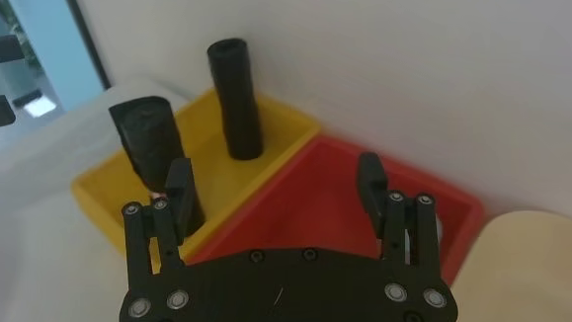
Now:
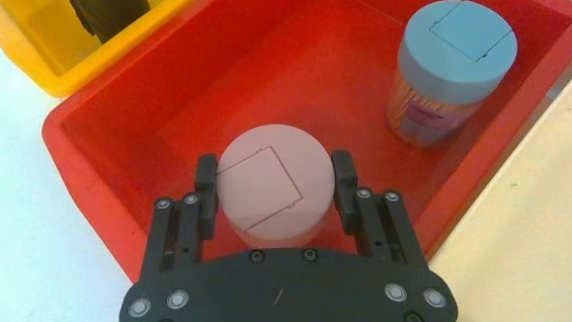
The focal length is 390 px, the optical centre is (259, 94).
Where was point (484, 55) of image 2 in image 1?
hidden
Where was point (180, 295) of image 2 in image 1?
on the gripper
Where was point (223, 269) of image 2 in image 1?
on the gripper
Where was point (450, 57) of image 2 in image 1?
hidden
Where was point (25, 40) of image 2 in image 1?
hidden
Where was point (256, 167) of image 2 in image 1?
hidden
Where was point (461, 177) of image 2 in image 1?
hidden
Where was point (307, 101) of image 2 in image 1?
hidden
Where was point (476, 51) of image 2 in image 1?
hidden
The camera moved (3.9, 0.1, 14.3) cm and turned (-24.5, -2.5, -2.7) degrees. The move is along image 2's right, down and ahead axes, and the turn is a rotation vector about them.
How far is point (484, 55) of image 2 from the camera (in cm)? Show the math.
In image 1: hidden, so can't triangulate
Estimated depth ≈ 17.3 cm
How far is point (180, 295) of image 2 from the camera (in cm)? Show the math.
In image 1: it moves with the camera, so can't triangulate
Estimated depth ≈ 10.0 cm
